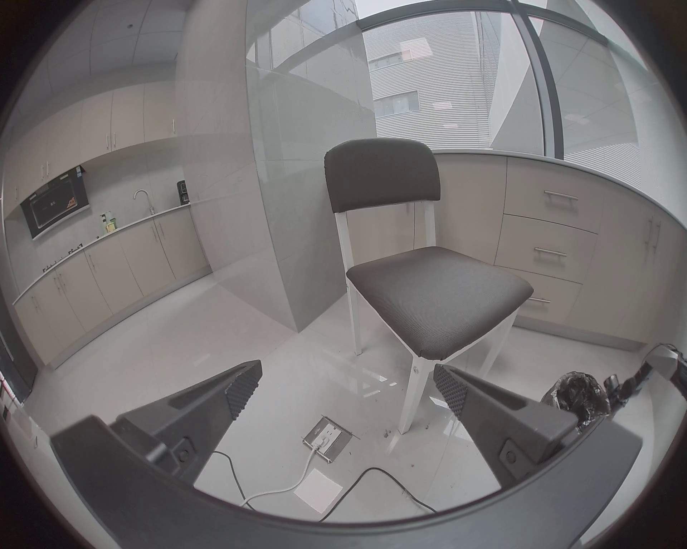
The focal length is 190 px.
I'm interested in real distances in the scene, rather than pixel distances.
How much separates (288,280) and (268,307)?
1.028 ft

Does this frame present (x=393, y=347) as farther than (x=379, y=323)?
No

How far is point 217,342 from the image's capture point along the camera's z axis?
89.0cm

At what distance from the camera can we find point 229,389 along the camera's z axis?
2.52 inches

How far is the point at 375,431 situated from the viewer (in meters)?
0.47

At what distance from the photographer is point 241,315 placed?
3.644 ft

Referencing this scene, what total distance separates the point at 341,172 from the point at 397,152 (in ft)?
0.64

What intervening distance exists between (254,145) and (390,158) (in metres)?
0.47

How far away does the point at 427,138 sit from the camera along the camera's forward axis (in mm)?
1014

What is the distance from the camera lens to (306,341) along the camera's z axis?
871mm

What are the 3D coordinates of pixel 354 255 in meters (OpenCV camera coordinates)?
(0.066, -0.120, 1.097)

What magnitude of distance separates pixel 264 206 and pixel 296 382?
698 millimetres

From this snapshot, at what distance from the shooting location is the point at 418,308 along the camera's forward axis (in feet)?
1.07

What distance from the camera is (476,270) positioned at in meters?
0.41

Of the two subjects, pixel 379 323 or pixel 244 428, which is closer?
pixel 244 428

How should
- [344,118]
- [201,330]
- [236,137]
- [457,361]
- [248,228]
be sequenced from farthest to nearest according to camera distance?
[201,330]
[344,118]
[248,228]
[457,361]
[236,137]

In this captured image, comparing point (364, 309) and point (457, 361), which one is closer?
point (457, 361)

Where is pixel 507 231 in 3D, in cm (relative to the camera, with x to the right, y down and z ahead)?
(66.0, -17.4, 57.8)

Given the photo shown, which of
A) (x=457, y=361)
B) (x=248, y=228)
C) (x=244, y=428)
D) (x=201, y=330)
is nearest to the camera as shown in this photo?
(x=244, y=428)

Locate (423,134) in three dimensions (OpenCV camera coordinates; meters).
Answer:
(0.551, -0.964, 1.014)

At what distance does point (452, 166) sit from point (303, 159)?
0.62 metres

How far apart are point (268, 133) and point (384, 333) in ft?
3.29

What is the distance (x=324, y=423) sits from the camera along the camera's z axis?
51.2cm
